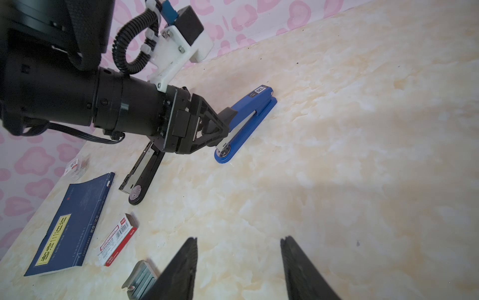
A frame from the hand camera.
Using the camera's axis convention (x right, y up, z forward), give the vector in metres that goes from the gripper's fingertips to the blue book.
(-0.350, -0.130, 0.242)

